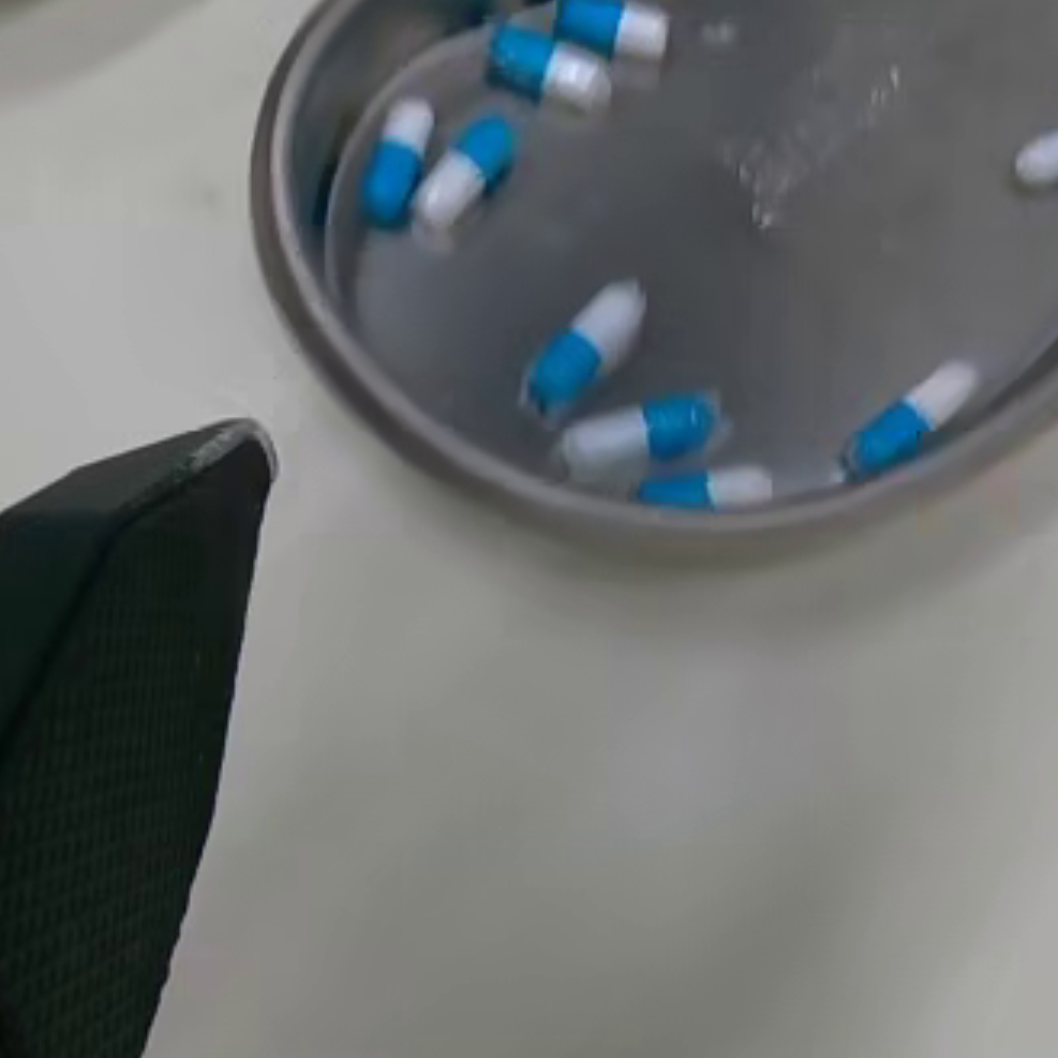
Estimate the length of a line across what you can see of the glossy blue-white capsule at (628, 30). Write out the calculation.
True span ≈ 1.8 cm
Edge pixels: (559, 13), (668, 40)
Apparent span = √((668 − 559)² + (40 − 13)²) = 112 px
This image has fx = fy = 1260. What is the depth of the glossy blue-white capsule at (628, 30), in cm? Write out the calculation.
Depth = focal length × true span ÷ apparent span = 1260 × 1.8 ÷ 112 = 20.2 cm
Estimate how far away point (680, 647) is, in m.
0.171
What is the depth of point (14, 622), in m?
0.065
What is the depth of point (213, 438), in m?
0.097
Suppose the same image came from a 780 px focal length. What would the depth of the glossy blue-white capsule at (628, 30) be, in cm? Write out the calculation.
Depth = focal length × true span ÷ apparent span = 780 × 1.8 ÷ 112 = 12.5 cm
